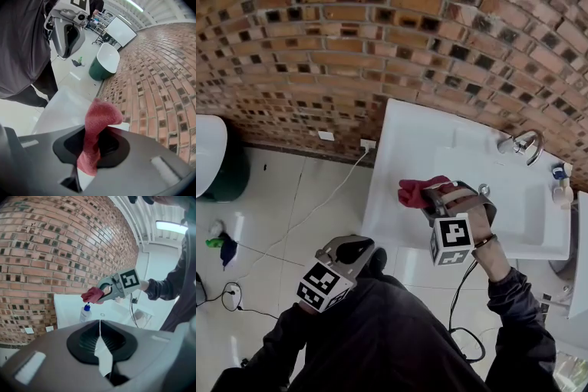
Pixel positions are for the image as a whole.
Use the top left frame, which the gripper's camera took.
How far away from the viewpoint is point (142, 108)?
0.39 m

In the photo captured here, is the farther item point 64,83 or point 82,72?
point 82,72

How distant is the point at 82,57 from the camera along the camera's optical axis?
63.16 inches

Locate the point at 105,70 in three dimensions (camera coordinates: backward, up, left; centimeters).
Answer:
(-113.0, 56.4, -16.2)

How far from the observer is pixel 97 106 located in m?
0.10

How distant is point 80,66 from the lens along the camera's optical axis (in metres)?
1.44

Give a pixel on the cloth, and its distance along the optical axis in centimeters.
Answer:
[96, 129], 8.6 centimeters

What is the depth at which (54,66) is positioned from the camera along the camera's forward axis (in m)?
1.08

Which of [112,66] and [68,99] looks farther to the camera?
[112,66]

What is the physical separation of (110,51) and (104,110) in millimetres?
2120

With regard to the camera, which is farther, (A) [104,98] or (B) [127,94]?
(A) [104,98]

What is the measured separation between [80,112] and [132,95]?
51.8 cm

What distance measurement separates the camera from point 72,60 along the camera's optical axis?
1.36 metres

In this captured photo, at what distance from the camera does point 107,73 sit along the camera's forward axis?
3.963 ft

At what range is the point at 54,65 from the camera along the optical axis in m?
1.09

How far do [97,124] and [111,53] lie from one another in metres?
2.08

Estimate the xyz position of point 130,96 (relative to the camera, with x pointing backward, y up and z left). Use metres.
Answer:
(-0.561, 0.016, -0.336)

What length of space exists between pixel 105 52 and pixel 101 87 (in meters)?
1.09
